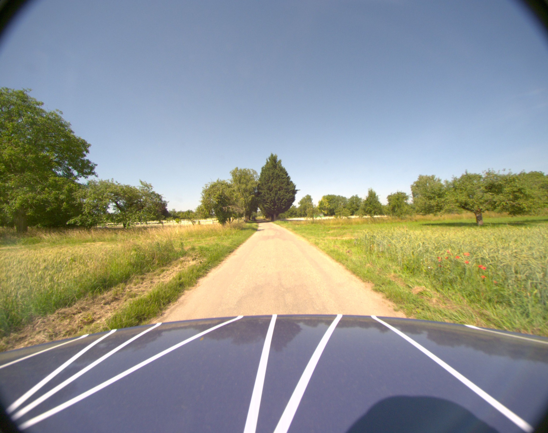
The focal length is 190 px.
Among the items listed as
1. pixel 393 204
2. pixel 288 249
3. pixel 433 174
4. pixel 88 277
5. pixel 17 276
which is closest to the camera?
pixel 88 277

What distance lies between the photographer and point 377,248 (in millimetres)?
6477

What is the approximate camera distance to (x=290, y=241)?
39.7ft

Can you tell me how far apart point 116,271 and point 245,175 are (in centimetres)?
4903

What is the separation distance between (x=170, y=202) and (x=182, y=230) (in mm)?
5680

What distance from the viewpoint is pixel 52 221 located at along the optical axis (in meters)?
24.3

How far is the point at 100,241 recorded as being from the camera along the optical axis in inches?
646

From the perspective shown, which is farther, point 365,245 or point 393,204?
point 393,204

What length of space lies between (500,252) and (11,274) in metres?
10.8

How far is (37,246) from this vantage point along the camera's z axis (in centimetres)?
1481

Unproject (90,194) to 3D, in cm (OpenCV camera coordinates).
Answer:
(-1621, -209, 1691)

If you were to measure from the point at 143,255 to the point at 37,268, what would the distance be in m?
2.23

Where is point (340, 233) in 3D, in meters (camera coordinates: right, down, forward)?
(5.27, 1.20, 15.41)

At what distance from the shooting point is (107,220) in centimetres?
1821

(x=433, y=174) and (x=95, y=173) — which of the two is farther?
(x=433, y=174)

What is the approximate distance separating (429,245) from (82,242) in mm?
23403

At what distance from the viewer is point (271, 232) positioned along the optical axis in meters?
20.3

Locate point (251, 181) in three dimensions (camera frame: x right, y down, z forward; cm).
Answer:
(-578, -928, 4764)

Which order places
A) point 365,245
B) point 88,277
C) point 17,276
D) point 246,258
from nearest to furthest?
point 88,277, point 17,276, point 365,245, point 246,258

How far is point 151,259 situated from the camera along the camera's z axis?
5695mm

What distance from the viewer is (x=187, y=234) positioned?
17500 mm

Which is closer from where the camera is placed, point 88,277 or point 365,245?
point 88,277

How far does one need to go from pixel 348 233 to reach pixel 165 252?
13429 millimetres
